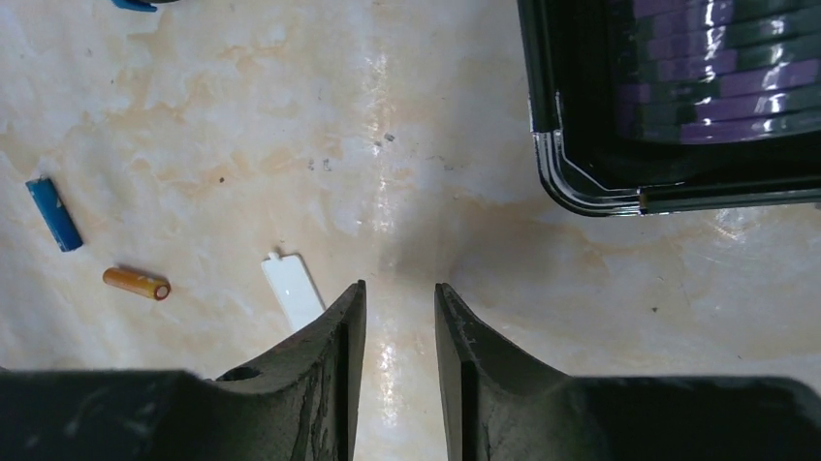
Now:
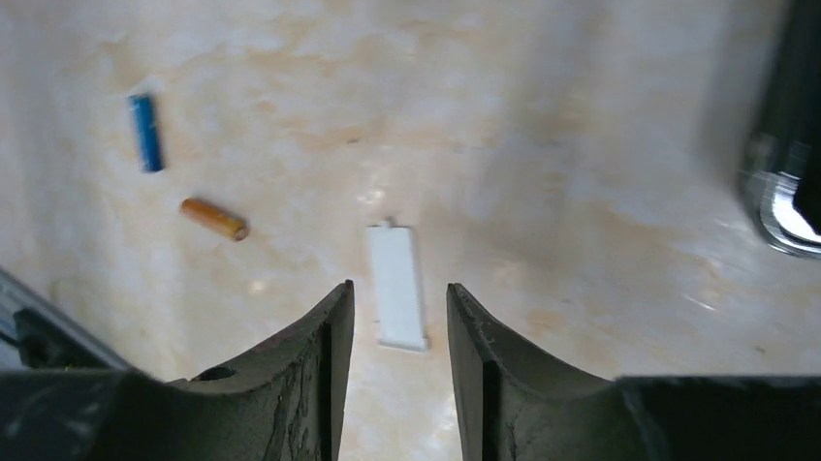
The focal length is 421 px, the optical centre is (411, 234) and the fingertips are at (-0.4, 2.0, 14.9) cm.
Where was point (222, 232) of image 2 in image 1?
[143, 294]
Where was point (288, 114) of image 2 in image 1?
[161, 167]
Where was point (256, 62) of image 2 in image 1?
[118, 123]
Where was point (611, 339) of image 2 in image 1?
[512, 327]
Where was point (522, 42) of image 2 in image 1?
[325, 43]
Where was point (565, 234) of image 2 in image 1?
[432, 229]
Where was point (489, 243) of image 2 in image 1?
[370, 254]
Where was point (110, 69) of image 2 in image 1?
[7, 159]
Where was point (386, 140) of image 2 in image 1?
[248, 172]
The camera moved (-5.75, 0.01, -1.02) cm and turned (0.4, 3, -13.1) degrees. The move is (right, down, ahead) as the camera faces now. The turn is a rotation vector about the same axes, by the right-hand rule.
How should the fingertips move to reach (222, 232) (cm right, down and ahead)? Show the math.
In image 1: (143, 294)
Lens distortion: small
Without the rotation = (143, 294) rotated by (-0.4, -3, 13.1) degrees = (104, 232)
Disparity in x = 104 - 222 = -118 px
Pixels from centre = 104 - 411 = -307 px
Depth = (focal length * move right - pixels from centre * move ahead) / disparity = (421 * (-5.75) - (-307) * (-1.02)) / (-118) = (-2420.75 - 313.14) / (-118) = -2733.89 / (-118) = 23.2 cm
Right of the camera = (x - centre x) * depth / focal length = (222 - 411) * 23.2 / 421 = -10.4 cm
Down from the camera = (y - centre y) * depth / focal length = (232 - 234) * 23.2 / 421 = -0.1 cm
Offset = (right, down, depth) - fingertips = (-10.4, -0.1, 23.2) - (-0.4, 2.0, 14.9) = (-10.0, -2.1, 8.3) cm
Between the fingers? no
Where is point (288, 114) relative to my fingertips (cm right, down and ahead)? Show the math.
In image 1: (161, 167)
Lens distortion: small
Without the rotation = (161, 167) rotated by (-0.4, -3, 13.1) degrees = (153, 109)
Disparity in x = 153 - 288 = -135 px
Pixels from centre = 153 - 411 = -258 px
Depth = (focal length * move right - pixels from centre * move ahead) / disparity = (421 * (-5.75) - (-258) * (-1.02)) / (-135) = (-2420.75 - 263.16) / (-135) = -2683.91 / (-135) = 19.9 cm
Right of the camera = (x - centre x) * depth / focal length = (288 - 411) * 19.9 / 421 = -5.8 cm
Down from the camera = (y - centre y) * depth / focal length = (114 - 234) * 19.9 / 421 = -5.7 cm
Offset = (right, down, depth) - fingertips = (-5.8, -5.7, 19.9) - (-0.4, 2.0, 14.9) = (-5.4, -7.7, 5.0) cm
Between the fingers? no
